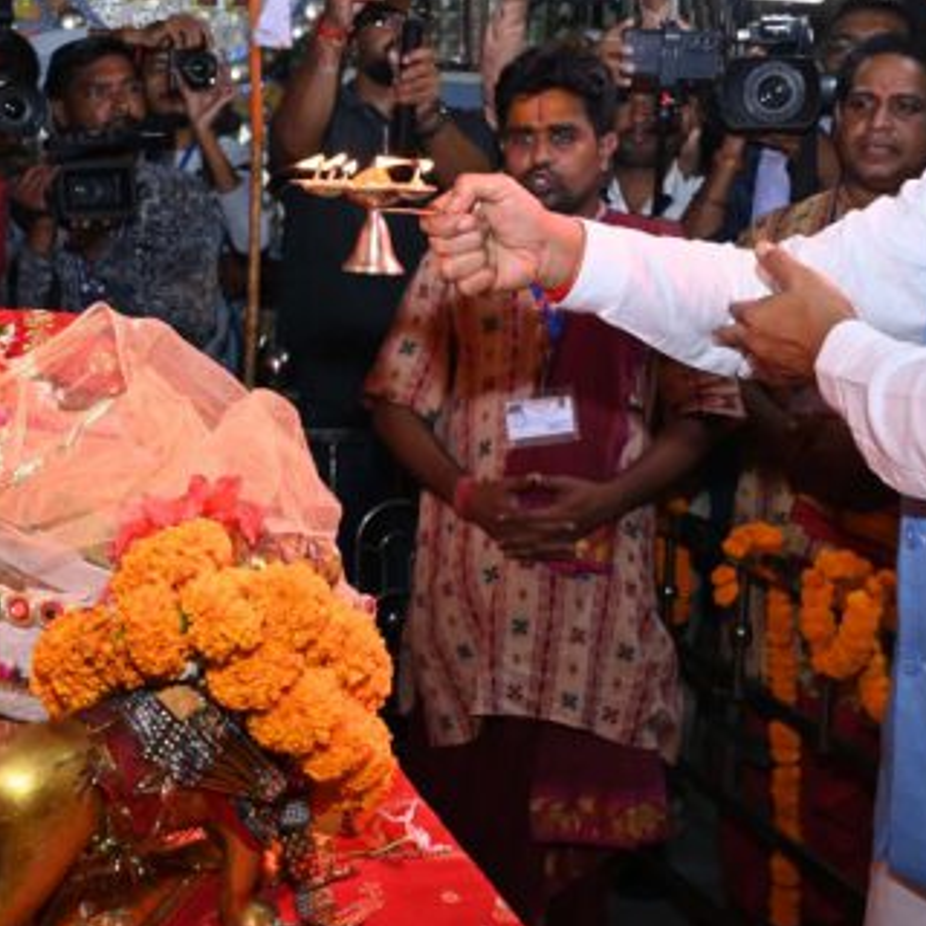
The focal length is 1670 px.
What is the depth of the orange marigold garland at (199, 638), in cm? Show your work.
Edges: (37, 637), (395, 771)
Actual span ≈ 35.5 cm
Span in pixels = √((395 − 37)² + (771 − 637)²) = 382 px
Distance from the camera = focal length × actual span / span in pixels = 1670 × 35.5 / 382 = 155.2 cm
